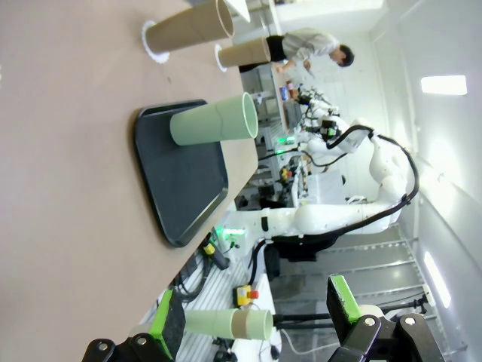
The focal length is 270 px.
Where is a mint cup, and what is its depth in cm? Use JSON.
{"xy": [230, 118], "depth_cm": 47.1}
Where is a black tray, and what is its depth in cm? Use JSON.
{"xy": [186, 176], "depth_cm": 56.4}
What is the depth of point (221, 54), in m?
0.83
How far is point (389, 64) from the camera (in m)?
3.72
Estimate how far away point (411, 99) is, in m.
3.23
